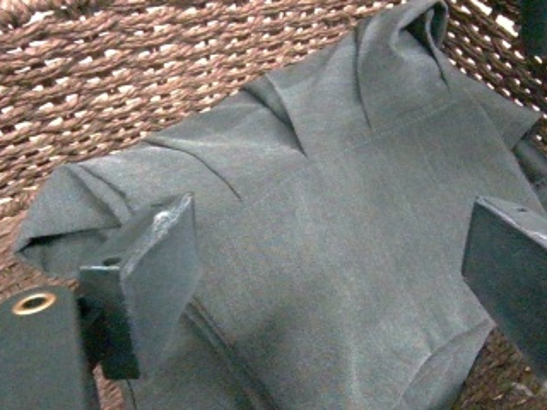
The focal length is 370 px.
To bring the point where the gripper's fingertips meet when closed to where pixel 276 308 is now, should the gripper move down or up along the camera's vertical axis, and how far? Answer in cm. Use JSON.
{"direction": "down", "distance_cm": 3.8}

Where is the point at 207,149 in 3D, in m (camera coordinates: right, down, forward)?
(-0.035, -0.030, 0.200)

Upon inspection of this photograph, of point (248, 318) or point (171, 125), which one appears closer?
point (248, 318)

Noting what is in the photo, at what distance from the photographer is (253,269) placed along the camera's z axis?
0.550 ft

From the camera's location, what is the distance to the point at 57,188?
6.89 inches

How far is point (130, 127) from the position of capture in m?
0.228

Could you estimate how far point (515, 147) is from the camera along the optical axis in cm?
21.0

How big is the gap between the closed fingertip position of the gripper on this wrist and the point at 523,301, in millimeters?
53

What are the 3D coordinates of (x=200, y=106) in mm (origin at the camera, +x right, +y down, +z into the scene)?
(-47, -65, 247)

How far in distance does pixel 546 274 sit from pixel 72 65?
0.197 meters

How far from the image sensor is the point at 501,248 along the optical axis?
0.084 metres

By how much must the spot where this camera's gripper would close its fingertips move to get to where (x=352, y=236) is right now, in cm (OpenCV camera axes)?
(2.4, 0.9, 7.7)

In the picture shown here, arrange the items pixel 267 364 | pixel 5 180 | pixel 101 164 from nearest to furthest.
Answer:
pixel 267 364
pixel 101 164
pixel 5 180

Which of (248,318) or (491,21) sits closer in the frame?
(248,318)

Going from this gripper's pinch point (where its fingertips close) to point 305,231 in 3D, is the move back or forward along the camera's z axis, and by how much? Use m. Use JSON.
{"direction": "forward", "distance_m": 0.071}

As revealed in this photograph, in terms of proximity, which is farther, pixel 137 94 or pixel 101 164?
pixel 137 94

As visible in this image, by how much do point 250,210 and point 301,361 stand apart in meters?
0.072

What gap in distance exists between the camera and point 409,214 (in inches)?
7.75

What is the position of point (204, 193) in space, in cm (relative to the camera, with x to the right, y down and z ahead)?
(-3.3, -0.5, 17.9)

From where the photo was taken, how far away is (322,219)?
18.9 centimetres

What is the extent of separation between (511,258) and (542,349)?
1.9 cm

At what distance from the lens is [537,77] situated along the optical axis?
241 mm

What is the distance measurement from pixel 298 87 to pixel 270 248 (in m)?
0.109

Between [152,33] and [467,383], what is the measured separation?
24.7 centimetres

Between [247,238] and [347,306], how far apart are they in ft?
0.192

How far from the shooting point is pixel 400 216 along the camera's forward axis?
19.6cm

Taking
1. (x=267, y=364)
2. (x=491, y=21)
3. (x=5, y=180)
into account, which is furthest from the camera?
(x=491, y=21)
